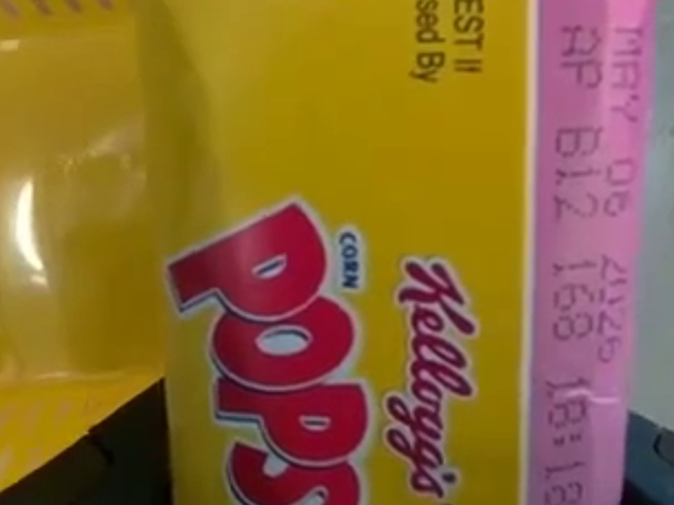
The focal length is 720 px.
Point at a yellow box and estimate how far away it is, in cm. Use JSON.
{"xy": [397, 96], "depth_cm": 5.2}
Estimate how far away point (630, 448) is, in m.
0.071
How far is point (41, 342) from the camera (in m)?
0.175
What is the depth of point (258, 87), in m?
0.053
